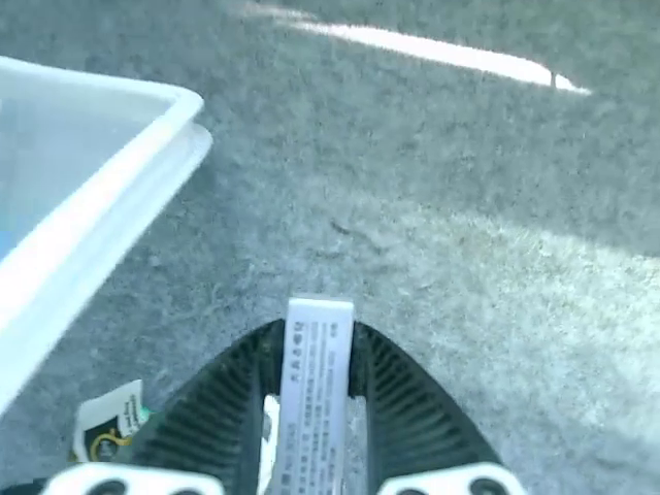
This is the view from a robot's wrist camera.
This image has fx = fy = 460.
The camera is separated from the small white printed strip at 315,392 by 12 centimetres.
In the real scene, the small white printed strip at 315,392 and point 370,402 are separated by 2 centimetres, point to point.
The real-world distance between the pouch at 107,425 and point 218,291 is approximately 8 centimetres.
The estimated distance from point 413,85 to point 149,457 is 20 centimetres.
